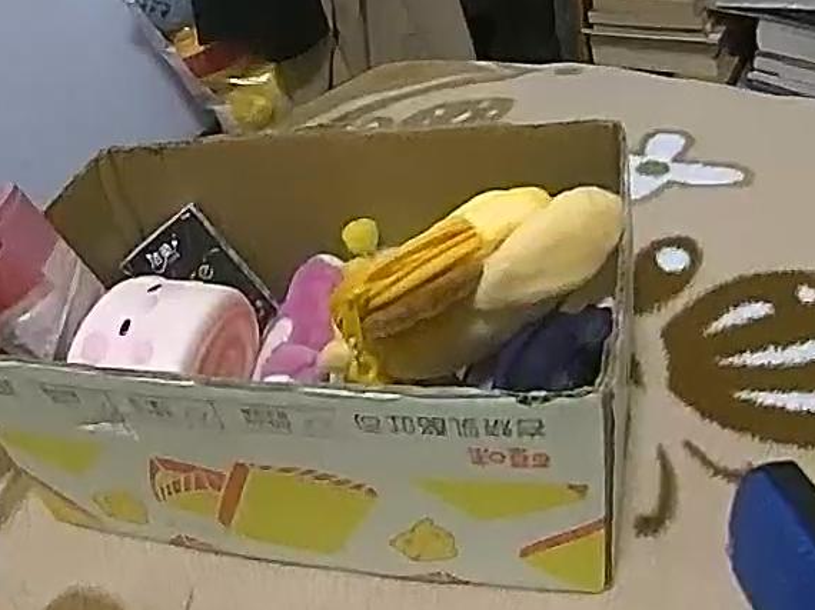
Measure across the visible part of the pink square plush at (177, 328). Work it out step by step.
Real span ≈ 6.9 cm
Edges: (85, 317), (260, 338)
Span in pixels = sqrt((260 - 85)^2 + (338 - 317)^2) = 176 px
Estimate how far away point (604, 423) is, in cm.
23.4
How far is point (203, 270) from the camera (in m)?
0.401
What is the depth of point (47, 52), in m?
1.269
